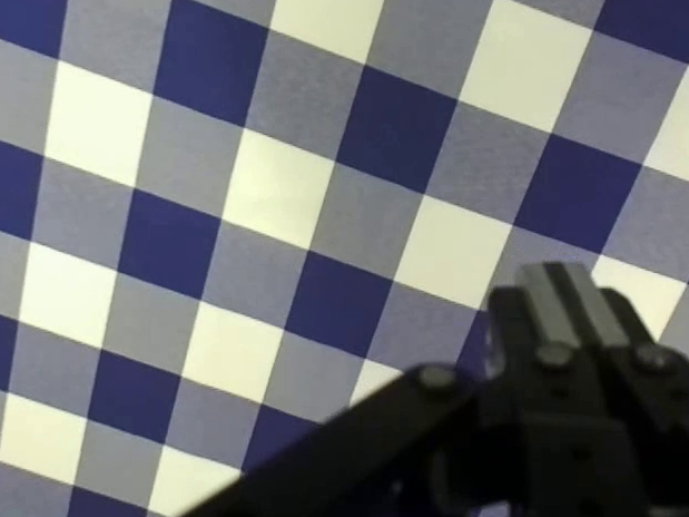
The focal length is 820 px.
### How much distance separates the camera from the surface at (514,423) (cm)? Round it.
12 centimetres

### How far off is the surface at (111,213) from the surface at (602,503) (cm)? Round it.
32 centimetres

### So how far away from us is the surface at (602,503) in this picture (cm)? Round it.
9 centimetres

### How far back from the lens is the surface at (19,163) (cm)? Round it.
37 centimetres

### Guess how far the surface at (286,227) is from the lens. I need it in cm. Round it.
37 centimetres

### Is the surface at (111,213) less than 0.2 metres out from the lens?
no

